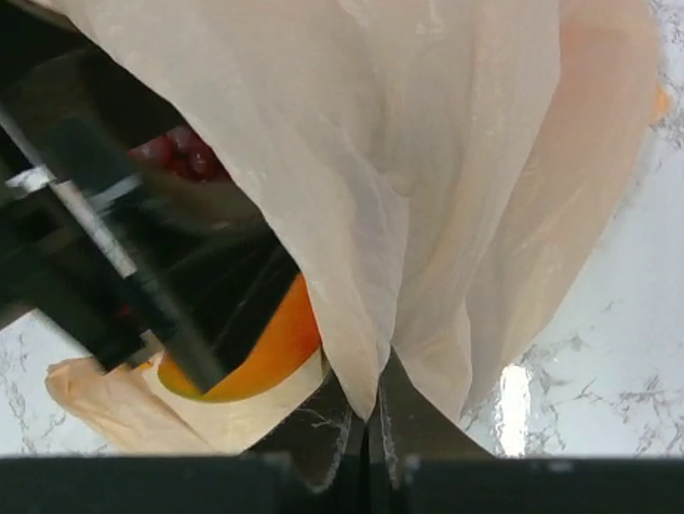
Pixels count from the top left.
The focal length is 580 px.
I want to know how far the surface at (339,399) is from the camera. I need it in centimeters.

~10.1 centimeters

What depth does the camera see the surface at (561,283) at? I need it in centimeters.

~32.0 centimeters

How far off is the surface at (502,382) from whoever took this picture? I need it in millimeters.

~336 millimeters

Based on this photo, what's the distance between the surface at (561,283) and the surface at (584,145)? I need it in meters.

~0.079 meters

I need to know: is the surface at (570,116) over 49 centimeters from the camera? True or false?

False

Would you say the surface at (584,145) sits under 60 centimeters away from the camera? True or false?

True

